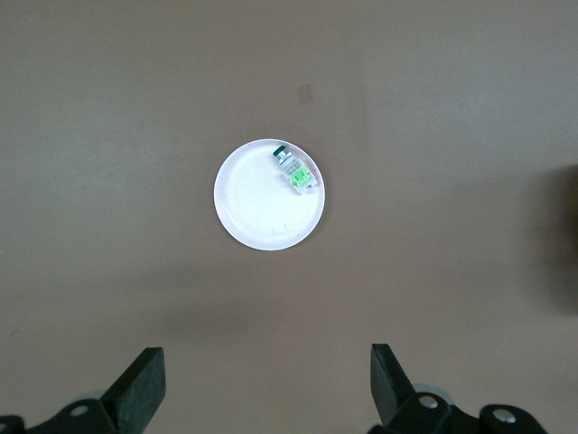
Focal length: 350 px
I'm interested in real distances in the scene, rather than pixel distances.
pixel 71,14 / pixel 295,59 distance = 38.1 cm
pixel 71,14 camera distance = 57.8 cm
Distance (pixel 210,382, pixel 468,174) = 58.4 cm
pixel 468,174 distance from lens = 58.0 cm
